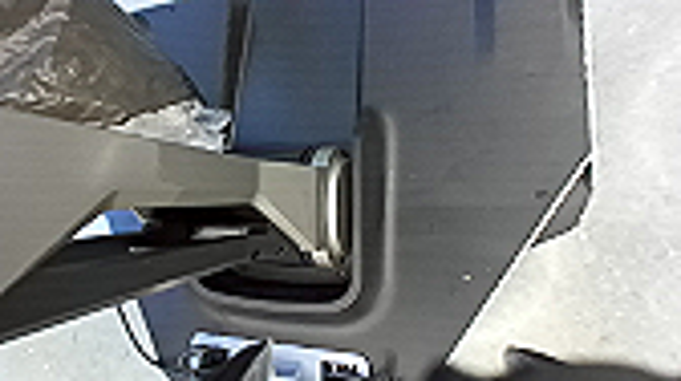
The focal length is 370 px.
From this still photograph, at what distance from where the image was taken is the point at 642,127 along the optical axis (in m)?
0.59

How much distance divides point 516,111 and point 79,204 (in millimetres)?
372

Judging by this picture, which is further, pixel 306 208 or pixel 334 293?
pixel 334 293

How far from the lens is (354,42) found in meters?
0.43

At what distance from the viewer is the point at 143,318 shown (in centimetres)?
50.9

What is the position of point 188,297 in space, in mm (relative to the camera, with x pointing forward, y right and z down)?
(479, -197, 141)

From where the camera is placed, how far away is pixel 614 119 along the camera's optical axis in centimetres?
59.5

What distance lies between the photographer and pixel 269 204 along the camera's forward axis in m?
0.27

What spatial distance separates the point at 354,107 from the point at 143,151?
29.1 cm

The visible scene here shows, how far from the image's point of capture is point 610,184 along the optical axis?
582 mm

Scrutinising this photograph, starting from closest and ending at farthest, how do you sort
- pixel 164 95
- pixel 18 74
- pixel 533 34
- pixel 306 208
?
pixel 18 74, pixel 164 95, pixel 306 208, pixel 533 34

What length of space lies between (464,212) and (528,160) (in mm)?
81

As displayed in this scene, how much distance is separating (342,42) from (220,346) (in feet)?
1.30

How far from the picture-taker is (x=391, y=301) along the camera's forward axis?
38.6 cm

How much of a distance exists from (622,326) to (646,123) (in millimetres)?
328

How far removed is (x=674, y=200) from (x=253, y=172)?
2.295 ft

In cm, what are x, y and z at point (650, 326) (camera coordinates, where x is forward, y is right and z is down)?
(56.7, 48.2, 21.1)

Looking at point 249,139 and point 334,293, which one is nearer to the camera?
point 334,293

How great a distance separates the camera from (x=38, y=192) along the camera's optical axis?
4.43 inches

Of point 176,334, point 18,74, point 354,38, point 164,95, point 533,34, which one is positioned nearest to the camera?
point 18,74

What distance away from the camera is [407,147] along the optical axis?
0.39m

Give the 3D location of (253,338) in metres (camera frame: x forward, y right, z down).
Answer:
(0.438, -0.103, 0.177)

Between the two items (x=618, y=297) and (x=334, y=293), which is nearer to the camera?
(x=334, y=293)
